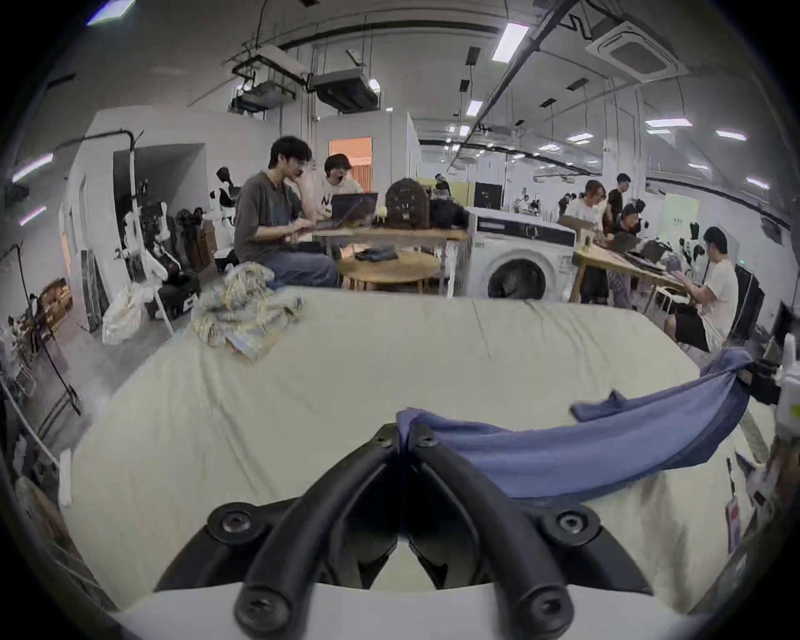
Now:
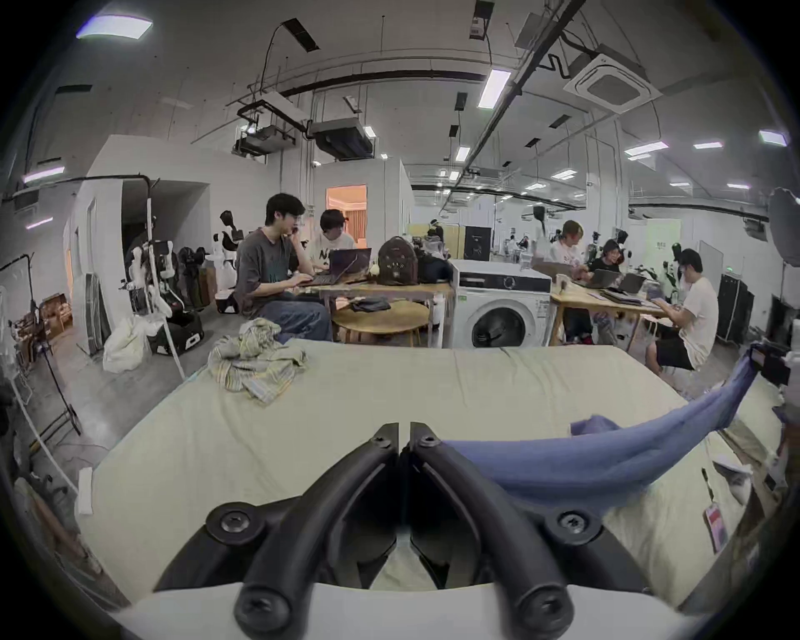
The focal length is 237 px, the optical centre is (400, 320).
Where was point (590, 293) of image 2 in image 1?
[612, 255]
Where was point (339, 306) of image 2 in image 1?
[344, 256]
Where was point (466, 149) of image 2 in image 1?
[478, 104]
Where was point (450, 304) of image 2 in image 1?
[464, 253]
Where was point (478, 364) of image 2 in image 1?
[501, 317]
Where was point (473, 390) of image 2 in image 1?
[500, 344]
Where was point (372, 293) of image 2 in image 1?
[378, 238]
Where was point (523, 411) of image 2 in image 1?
[558, 372]
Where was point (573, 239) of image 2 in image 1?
[592, 200]
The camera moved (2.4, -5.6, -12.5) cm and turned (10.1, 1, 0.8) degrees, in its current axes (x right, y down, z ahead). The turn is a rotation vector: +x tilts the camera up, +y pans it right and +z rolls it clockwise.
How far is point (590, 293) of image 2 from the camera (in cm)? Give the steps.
Match in image 1: (612, 255)
Lens distortion: too large to triangulate
Depth by eye ≈ 133.7 cm
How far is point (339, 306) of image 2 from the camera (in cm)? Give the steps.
Match in image 1: (344, 256)
Lens distortion: small
With the camera's turn undone = (344, 256) rotated by (-10.1, -1, -0.8) degrees = (341, 300)
Shift in y = 300 - 306 = -6 px, too small to triangulate
Depth by eye ≈ 198.9 cm
